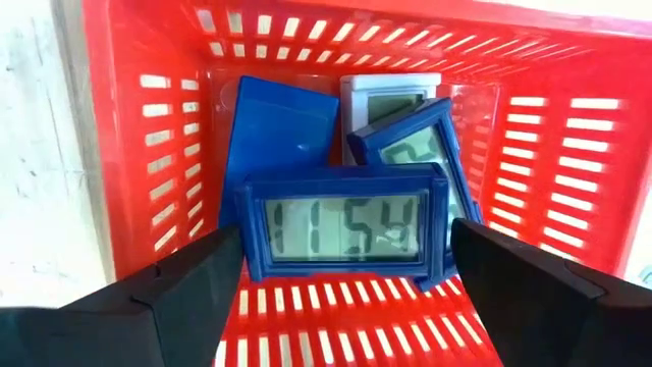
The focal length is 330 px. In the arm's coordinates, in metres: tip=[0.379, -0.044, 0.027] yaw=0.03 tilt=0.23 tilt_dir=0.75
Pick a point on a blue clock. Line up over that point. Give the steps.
Blue clock: pixel (341, 226)
Spot straight below the gripper: (356, 237)
Offset right in the image ≈ -0.006 m
Offset up in the image ≈ 0.006 m
Image right, in the arm's axes = (cos(yaw), sin(yaw)) = (cos(0.03), sin(0.03)) = (1.000, 0.030)
Image up, in the arm's axes = (-sin(yaw), cos(yaw)) = (-0.030, 1.000)
Move = offset right × image right + offset up × image up = -0.006 × (1.000, 0.030) + 0.006 × (-0.030, 1.000) = (-0.006, 0.006) m
Target = tip + move = (0.379, -0.044) + (-0.006, 0.006) = (0.373, -0.038) m
Distance to move = √((-0.006)² + 0.006²) = 0.008 m
Lined up before moving (within 0.02 m)? 0.008 < 0.02, so yes
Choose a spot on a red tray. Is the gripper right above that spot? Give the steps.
Red tray: pixel (154, 153)
Spot straight below the gripper: (356, 237)
Offset right in the image ≈ -0.057 m
Offset up in the image ≈ 0.030 m
Image right, in the arm's axes = (cos(yaw), sin(yaw)) = (cos(0.03), sin(0.03)) = (1.000, 0.030)
Image up, in the arm's axes = (-sin(yaw), cos(yaw)) = (-0.030, 1.000)
Move = offset right × image right + offset up × image up = -0.057 × (1.000, 0.030) + 0.030 × (-0.030, 1.000) = (-0.058, 0.028) m
Target = tip + move = (0.379, -0.044) + (-0.058, 0.028) = (0.321, -0.016) m
Distance to move = √((-0.058)² + 0.028²) = 0.064 m
Lined up (within 0.02 m)? 0.064 ≥ 0.02, so no
